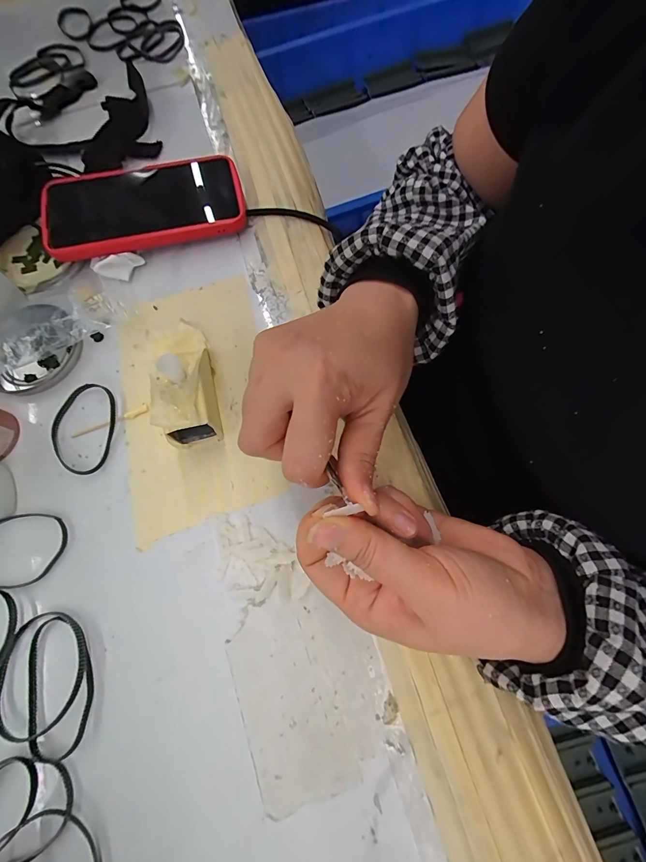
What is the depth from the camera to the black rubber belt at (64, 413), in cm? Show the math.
Opposite edges: (84, 384), (84, 476)
True size across the view ≈ 6.9 cm
Size in pixels = 476 - 384 = 92 px
Focal length ≈ 370 px
Distance = focal length × true size / size in pixels = 370 × 6.9 / 92 = 27.8 cm
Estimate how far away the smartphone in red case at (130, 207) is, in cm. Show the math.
Opposite edges: (39, 223), (242, 191)
True size across the view ≈ 18.2 cm
Size in pixels = √((242 - 39)² + (223 - 191)²) = 206 px
Distance = focal length × true size / size in pixels = 370 × 18.2 / 206 = 32.7 cm
